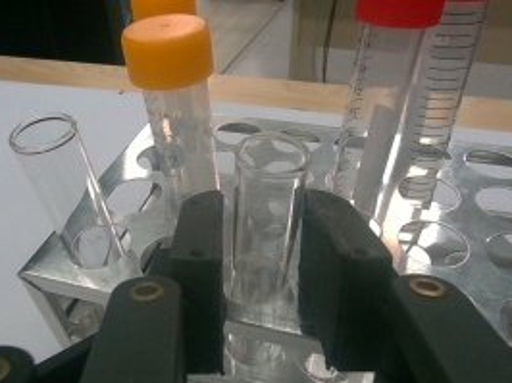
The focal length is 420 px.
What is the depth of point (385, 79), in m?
0.11
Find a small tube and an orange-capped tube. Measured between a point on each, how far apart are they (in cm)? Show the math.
Small tube: pixel (45, 139), depth ≈ 10.1 cm
Orange-capped tube: pixel (166, 41), depth ≈ 9.1 cm
Offset in the image plane ≈ 3.7 cm
Depth offset = 10.1 - 9.1 = 1.0 cm
Total distance = √(offset in the image plane² + depth offset²) = √(3.7² + 1.0²) = 3.8 cm
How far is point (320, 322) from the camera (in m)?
0.09
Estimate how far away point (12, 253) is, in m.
0.23
